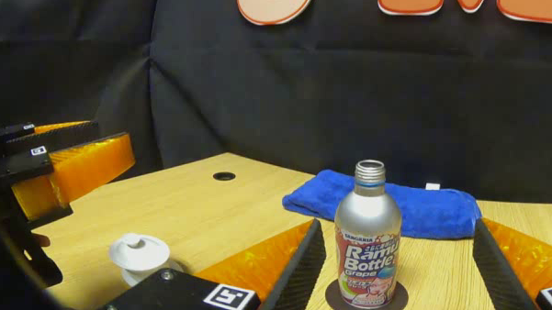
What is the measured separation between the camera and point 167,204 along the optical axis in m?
0.573

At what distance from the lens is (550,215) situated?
35.8 cm

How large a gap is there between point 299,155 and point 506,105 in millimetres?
450

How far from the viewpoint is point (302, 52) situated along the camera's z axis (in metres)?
0.587

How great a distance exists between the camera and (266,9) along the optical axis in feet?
1.959

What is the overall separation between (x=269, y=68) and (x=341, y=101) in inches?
7.37

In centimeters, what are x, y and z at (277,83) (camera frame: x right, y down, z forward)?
(0.0, -17.6, 64.8)

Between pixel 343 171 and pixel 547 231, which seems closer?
pixel 547 231

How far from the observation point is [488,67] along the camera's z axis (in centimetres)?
38.4

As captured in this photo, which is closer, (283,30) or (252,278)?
(252,278)

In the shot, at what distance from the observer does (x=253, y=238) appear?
44.6 cm

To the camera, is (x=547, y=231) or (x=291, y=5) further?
(x=291, y=5)

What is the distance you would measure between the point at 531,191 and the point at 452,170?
0.169 metres

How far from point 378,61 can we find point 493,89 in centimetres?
21.7

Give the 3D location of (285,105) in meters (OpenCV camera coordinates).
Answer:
(0.018, -0.121, 0.657)

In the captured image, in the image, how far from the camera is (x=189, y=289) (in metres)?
0.086

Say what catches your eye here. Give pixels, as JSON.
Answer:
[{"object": "teacup", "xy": [140, 254]}, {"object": "silver water bottle", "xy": [366, 249]}, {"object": "folded blue cloth", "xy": [436, 213]}]

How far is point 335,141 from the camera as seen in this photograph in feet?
2.036
